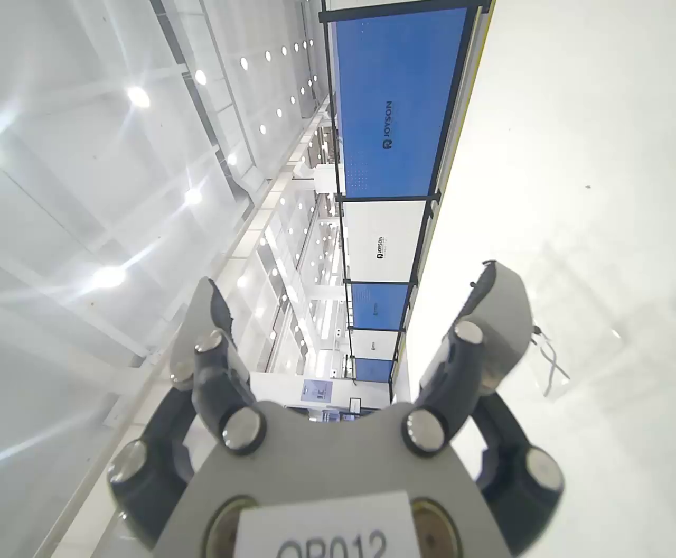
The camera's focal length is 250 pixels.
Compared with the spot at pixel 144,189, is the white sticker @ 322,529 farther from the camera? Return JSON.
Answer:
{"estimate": false}
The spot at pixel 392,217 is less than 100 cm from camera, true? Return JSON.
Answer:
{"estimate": false}
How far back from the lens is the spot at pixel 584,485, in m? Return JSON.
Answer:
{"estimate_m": 0.161}
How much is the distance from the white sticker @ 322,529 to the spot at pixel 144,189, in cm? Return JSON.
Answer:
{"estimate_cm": 398.8}
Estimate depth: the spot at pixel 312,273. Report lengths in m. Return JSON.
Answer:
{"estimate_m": 6.097}
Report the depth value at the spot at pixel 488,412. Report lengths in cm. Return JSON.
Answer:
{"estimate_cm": 8.0}
